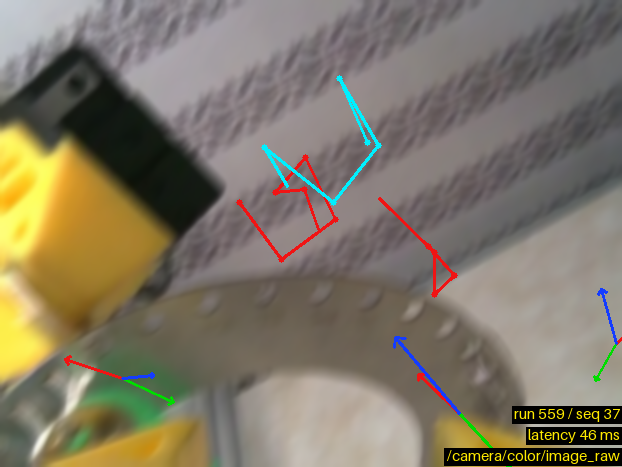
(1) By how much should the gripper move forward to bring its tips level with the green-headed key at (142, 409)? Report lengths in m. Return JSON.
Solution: {"estimate_m": 0.009}
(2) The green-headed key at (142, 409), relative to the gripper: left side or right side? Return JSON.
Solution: {"estimate": "left"}
